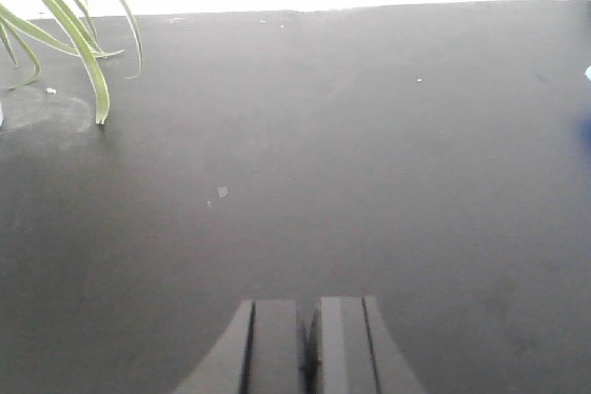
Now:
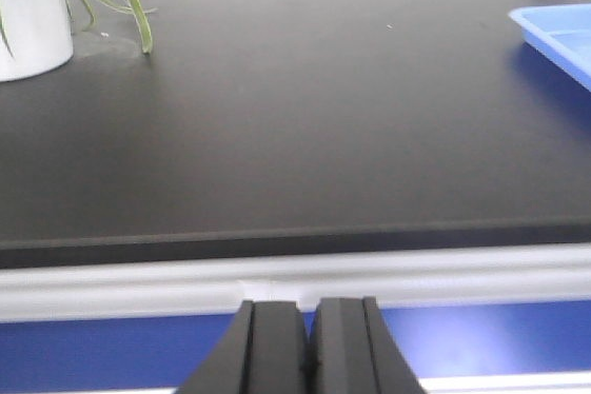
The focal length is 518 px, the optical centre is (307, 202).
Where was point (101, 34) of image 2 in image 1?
[47, 90]
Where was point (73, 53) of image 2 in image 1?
[2, 124]
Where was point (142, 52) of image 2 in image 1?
[95, 122]
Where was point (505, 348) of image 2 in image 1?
out of view
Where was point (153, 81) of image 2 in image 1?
[103, 175]
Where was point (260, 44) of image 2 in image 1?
[252, 108]
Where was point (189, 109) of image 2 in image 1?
[148, 230]
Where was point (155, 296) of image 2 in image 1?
out of view
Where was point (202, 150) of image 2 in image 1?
[161, 324]
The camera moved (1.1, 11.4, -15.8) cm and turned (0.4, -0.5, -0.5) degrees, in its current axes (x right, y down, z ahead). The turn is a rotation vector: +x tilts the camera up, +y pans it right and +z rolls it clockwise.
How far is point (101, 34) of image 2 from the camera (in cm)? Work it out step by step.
In image 1: (47, 90)
Lens distortion: small
Without the rotation = (47, 90) rotated by (-0.4, 0.5, 0.5) degrees = (54, 92)
Shift in y = 92 - 34 = 58 px
Pixels from centre = 92 - 202 = -110 px
Depth = (focal length * move down - pixels from centre * move ahead) / shift = (518 * 11.4 - (-110) * (-15.8)) / 58 = (5905.2 - 1738) / 58 = 4167.2 / 58 = 71.8 cm
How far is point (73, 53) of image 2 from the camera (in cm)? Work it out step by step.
In image 1: (2, 124)
Lens distortion: small
Without the rotation = (2, 124) rotated by (-0.4, 0.5, 0.5) degrees = (9, 125)
Shift in y = 125 - 53 = 72 px
Pixels from centre = 125 - 202 = -77 px
Depth = (focal length * move down - pixels from centre * move ahead) / shift = (518 * 11.4 - (-77) * (-15.8)) / 72 = (5905.2 - 1216.6) / 72 = 4688.6 / 72 = 65.1 cm
